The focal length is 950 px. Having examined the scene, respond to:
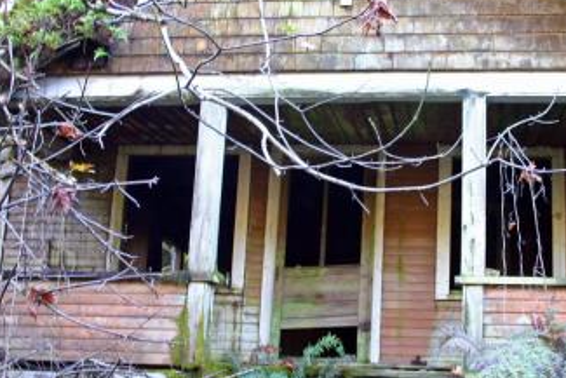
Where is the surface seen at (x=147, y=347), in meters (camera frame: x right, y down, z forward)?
(-1.20, 1.41, 8.60)

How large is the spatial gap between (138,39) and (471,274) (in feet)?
12.9

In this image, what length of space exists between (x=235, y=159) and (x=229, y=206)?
61 centimetres

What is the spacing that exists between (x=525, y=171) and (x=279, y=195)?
630 cm

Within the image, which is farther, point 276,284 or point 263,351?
point 276,284

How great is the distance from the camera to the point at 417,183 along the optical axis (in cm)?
1089

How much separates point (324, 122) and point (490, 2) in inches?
93.4

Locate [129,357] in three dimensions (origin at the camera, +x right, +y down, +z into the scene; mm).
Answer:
(-1344, 1491, 8577)

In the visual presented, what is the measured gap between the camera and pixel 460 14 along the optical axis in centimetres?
882

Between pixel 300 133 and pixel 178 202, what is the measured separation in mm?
2515

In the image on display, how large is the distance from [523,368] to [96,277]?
4571 millimetres

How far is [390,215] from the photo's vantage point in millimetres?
10881

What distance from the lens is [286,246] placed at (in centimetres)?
1129

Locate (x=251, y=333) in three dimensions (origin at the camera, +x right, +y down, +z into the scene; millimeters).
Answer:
(-344, 1617, 10737)

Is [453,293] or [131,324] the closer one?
[131,324]

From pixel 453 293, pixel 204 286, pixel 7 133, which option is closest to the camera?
pixel 7 133

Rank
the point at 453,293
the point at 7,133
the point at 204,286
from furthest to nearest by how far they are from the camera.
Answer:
the point at 453,293 → the point at 204,286 → the point at 7,133

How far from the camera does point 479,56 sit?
8714 millimetres

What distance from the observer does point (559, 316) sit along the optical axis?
8.10m

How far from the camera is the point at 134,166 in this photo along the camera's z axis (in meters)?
11.9

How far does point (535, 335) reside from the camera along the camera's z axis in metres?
6.39

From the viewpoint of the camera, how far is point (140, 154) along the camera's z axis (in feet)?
38.4

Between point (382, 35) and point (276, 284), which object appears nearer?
point (382, 35)
